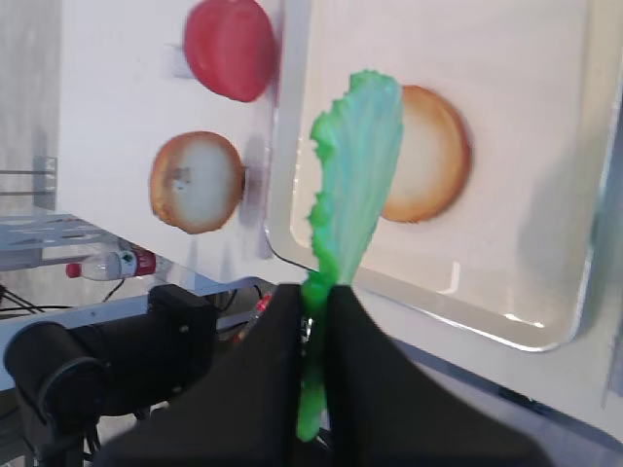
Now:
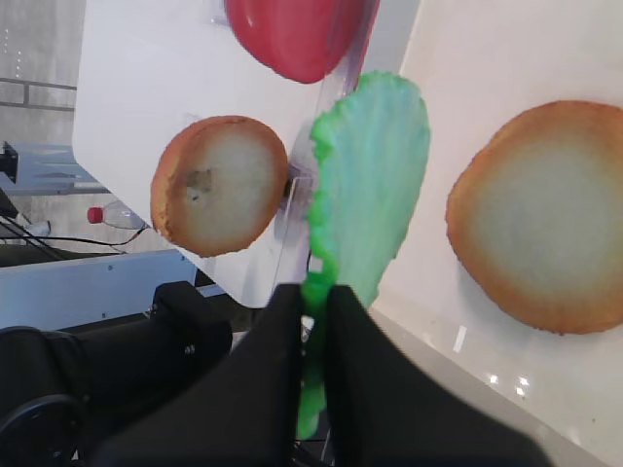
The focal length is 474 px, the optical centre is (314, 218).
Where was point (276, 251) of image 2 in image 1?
[242, 232]
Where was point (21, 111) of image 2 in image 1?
out of view
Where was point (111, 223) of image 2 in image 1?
[89, 276]
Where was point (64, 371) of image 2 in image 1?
[87, 346]
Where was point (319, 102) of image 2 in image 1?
[256, 119]
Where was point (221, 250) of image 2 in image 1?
[202, 229]
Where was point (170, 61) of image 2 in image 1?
[142, 112]
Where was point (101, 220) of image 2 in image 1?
[80, 274]
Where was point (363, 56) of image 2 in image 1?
[281, 81]
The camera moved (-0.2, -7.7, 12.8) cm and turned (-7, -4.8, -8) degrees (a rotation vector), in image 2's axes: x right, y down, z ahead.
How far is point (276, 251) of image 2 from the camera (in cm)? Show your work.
Match in image 1: (242, 232)
Lens distortion: small
Corrected for the turn = (242, 232) rotated by (7, 4.8, 8) degrees = (285, 167)
Parallax in y = 167 - 251 = -84 px
Pixels from centre = 167 - 218 = -51 px
Depth = (focal length × move down - pixels from centre × move ahead) / parallax = (474 × (-7.7) - (-51) × 12.8) / (-84) = (-3649.8 - (-652.8)) / (-84) = -2997 / (-84) = 35.7 cm
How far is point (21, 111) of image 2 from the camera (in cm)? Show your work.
Match in image 1: out of view, so can't triangulate
Depth ≈ 268.8 cm
